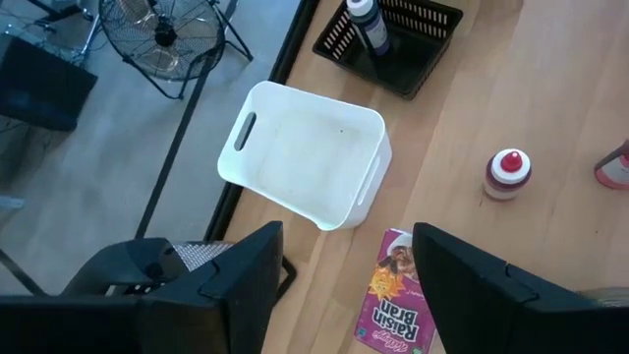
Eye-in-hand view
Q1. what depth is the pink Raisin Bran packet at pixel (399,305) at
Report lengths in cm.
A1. ~32.4 cm

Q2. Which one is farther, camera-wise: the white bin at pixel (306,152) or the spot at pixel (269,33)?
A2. the spot at pixel (269,33)

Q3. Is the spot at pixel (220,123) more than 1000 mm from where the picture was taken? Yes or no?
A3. yes

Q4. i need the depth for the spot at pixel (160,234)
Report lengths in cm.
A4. ~172.5 cm

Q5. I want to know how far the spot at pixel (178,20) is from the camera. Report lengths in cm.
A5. ~151.9 cm

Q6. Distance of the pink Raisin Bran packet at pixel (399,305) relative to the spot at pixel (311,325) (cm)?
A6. ~13.2 cm

